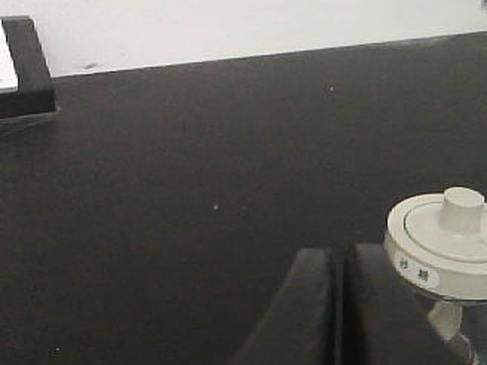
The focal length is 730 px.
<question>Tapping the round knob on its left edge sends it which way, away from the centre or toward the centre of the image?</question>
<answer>away from the centre</answer>
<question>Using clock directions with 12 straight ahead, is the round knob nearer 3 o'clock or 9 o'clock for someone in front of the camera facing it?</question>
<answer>9 o'clock</answer>
